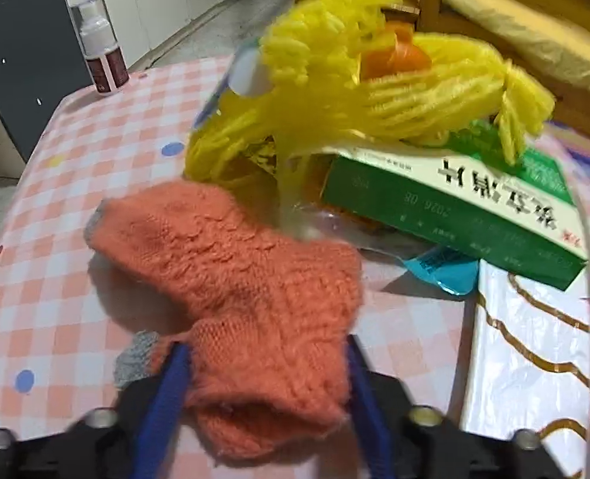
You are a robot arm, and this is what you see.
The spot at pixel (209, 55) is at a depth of 1.36 meters.
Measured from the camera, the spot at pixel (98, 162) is 0.22 meters away.
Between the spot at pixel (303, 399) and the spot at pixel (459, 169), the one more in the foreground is the spot at pixel (303, 399).
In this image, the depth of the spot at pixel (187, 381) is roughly 0.10 meters.
